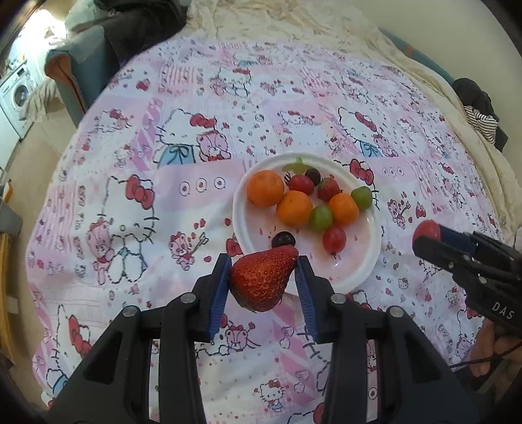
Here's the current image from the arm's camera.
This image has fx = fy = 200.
> If the gripper fingers can only open to 7 cm, is the big red strawberry at pixel (260, 276) narrow enough to fit between them? Answer in JSON.
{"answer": true}
> Which side of the image would the white plate at pixel (256, 225) move toward on its way to the pink cartoon-cat print cloth at pixel (134, 218), the left or the right? Answer in JSON.
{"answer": "left"}
> If the robot picked up the pink cartoon-cat print cloth at pixel (134, 218), would it need to carry it left or right to reach the big red strawberry at pixel (260, 276)? Answer in JSON.
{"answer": "right"}
